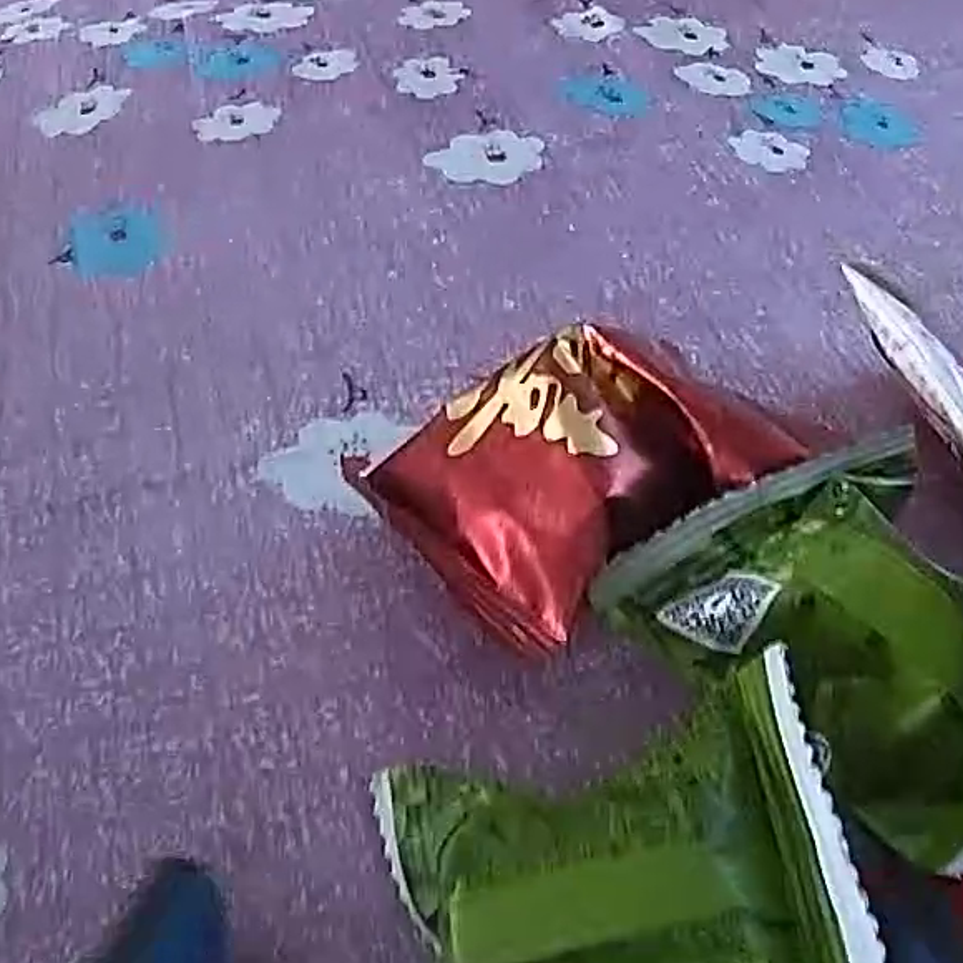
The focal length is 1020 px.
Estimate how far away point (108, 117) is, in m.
0.226
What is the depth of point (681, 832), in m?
0.108
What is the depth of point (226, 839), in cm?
13.0
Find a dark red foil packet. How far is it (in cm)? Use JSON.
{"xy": [595, 439], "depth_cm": 13.5}
